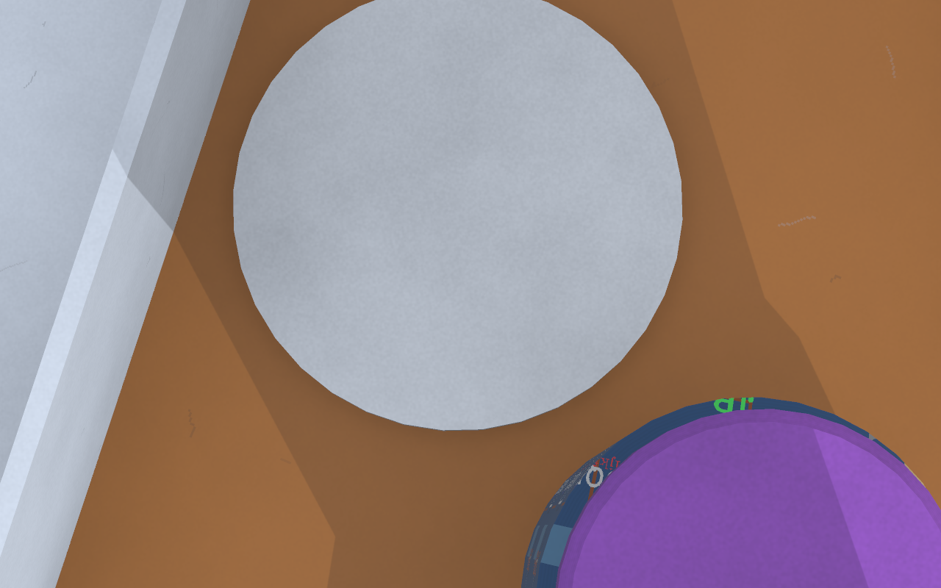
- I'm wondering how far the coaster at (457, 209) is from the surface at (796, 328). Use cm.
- 7.4 cm
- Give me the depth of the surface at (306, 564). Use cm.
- 53.6 cm
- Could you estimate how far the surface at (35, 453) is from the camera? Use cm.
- 46.4 cm
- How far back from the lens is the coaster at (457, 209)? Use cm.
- 53.8 cm
